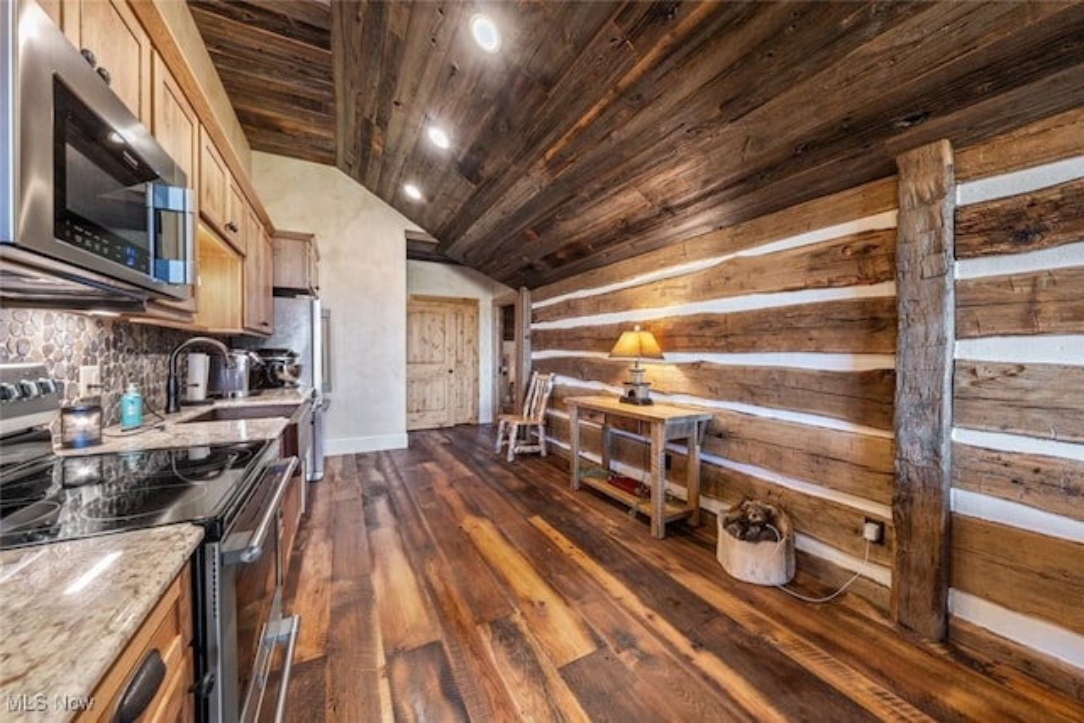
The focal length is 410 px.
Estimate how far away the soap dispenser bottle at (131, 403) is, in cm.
178.6
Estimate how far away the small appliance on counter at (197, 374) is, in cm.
257.0
